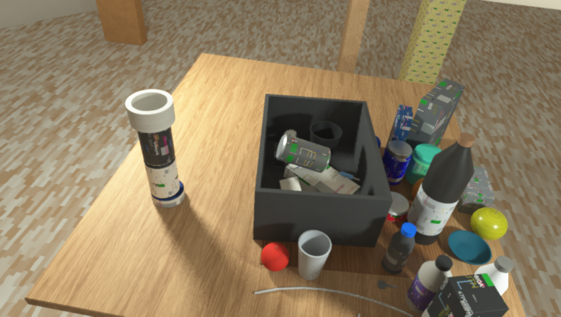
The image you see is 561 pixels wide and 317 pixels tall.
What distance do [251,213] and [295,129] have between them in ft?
1.08

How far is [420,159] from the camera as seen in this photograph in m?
1.05

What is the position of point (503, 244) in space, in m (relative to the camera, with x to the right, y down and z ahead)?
(1.072, 0.414, 1.808)

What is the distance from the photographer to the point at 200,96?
139.0 centimetres

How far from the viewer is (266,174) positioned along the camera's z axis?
42.97 inches

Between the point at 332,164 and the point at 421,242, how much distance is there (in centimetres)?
34.3

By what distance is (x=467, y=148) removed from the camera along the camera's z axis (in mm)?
773

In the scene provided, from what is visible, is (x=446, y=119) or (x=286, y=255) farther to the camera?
(x=446, y=119)

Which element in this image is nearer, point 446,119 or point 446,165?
point 446,165

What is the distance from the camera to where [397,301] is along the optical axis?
82.6 cm

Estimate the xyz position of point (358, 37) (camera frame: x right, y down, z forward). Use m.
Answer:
(0.459, -0.706, 2.203)

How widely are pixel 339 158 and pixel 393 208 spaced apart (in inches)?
10.04

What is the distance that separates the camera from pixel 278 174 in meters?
1.09

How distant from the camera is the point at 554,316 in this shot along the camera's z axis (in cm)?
154.6

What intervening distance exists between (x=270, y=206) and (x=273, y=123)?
392mm

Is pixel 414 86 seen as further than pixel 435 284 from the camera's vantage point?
Yes

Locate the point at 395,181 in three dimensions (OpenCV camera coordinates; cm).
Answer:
(32.9, 6.5, 107.9)

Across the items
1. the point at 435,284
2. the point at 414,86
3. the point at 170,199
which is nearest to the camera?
the point at 435,284

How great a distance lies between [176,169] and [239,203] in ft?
0.62

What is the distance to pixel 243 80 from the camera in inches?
58.89

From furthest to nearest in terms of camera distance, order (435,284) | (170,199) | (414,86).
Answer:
(414,86) > (170,199) > (435,284)

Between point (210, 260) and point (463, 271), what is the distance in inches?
23.60

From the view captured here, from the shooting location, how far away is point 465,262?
0.89m
